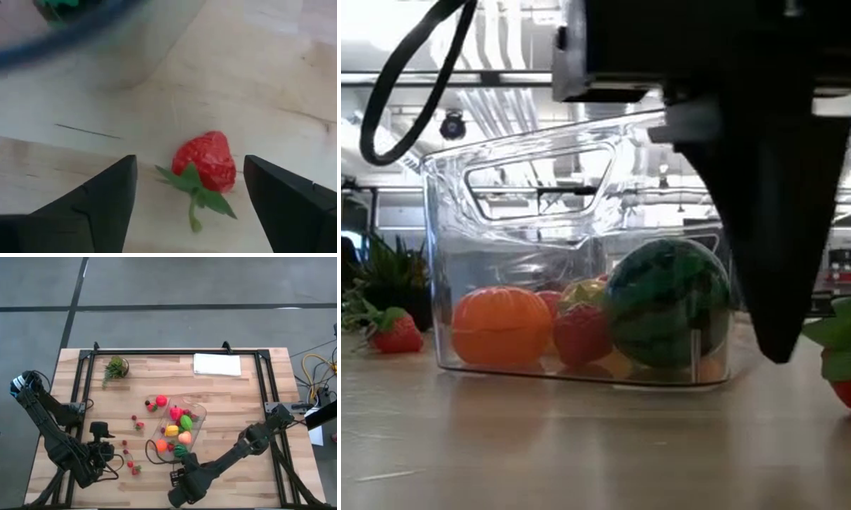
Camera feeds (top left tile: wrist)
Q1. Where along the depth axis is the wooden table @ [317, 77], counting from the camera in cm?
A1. ~13.3 centimeters.

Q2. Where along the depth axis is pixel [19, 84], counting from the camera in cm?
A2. ~12.1 centimeters.

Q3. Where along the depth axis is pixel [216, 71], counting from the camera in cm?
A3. ~12.8 centimeters.

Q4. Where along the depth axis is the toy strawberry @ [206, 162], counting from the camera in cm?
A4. ~11.6 centimeters.

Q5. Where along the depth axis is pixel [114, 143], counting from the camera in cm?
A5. ~12.6 centimeters.

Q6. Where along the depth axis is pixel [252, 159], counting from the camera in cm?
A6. ~10.7 centimeters.

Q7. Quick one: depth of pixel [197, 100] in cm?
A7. ~12.8 centimeters.

